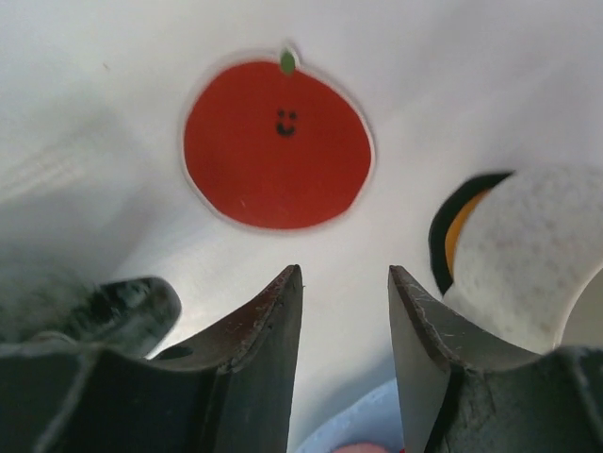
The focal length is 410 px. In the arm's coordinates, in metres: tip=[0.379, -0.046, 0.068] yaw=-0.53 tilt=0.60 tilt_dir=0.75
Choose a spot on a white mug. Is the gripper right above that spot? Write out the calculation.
White mug: at (592, 264)
Where the gripper would land: (323, 228)
Offset right in the picture ≈ 0.075 m
Offset up in the picture ≈ 0.011 m (measured parallel to the ground, though from here the point appears below the landing spot)
Picture right, in the arm's axes = (cos(yaw), sin(yaw)) = (cos(-0.53), sin(-0.53)) = (0.863, -0.506)
Picture up, in the arm's axes = (-sin(yaw), cos(yaw)) = (0.506, 0.863)
Move = offset right × picture right + offset up × picture up = 0.075 × (0.863, -0.506) + 0.011 × (0.506, 0.863) = (0.070, -0.028) m
Goal = tip + move = (0.379, -0.046) + (0.070, -0.028) = (0.449, -0.074) m
Length of the move = √(0.070² + (-0.028)²) = 0.075 m
Lined up (within 0.02 m)? 0.075 ≥ 0.02, so no
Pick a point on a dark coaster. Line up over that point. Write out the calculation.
Dark coaster: at (480, 183)
Where the gripper would land: (323, 228)
Offset right in the picture ≈ 0.083 m
Offset up in the picture ≈ 0.019 m
Picture right, in the arm's axes = (cos(yaw), sin(yaw)) = (cos(-0.53), sin(-0.53)) = (0.863, -0.506)
Picture up, in the arm's axes = (-sin(yaw), cos(yaw)) = (0.506, 0.863)
Move = offset right × picture right + offset up × picture up = 0.083 × (0.863, -0.506) + 0.019 × (0.506, 0.863) = (0.081, -0.026) m
Goal = tip + move = (0.379, -0.046) + (0.081, -0.026) = (0.460, -0.072) m
Length of the move = √(0.081² + (-0.026)²) = 0.085 m
Lined up before the move (within 0.02 m)? 0.085 ≥ 0.02, so no
